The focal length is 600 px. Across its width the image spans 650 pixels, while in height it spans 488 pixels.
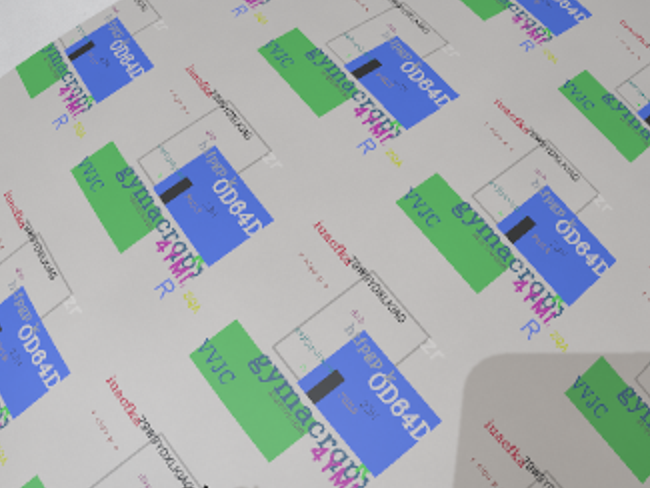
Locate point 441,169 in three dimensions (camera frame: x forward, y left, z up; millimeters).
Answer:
(141, -28, 18)

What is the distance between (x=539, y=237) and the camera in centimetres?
13.4

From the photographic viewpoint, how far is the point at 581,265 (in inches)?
5.17

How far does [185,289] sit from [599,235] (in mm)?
99

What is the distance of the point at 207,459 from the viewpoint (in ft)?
0.385

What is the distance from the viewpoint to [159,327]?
128 mm

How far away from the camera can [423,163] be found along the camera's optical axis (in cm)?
14.2

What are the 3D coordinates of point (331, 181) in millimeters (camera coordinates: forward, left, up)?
(140, -1, 15)

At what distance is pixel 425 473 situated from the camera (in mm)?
115

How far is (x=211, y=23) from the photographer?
0.160 meters

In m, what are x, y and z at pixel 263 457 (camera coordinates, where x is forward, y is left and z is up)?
(0.117, 0.014, -0.044)

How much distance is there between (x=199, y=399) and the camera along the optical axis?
0.122 metres

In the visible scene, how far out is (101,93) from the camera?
0.498 feet
